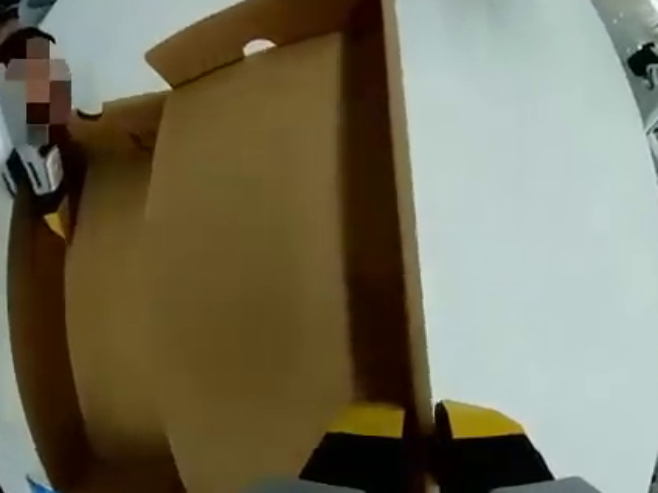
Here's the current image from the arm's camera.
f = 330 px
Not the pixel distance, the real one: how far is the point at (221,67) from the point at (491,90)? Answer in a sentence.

Measured in 3D, the distance from the point at (221,67) to the point at (491,90) is 32.8 centimetres.

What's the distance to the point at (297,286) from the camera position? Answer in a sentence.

Looking through the camera, the point at (297,286) is about 13.9 centimetres away.

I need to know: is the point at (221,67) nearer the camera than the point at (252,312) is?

no

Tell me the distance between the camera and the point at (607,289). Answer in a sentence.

The distance between the lens and the point at (607,289) is 32.7 centimetres.

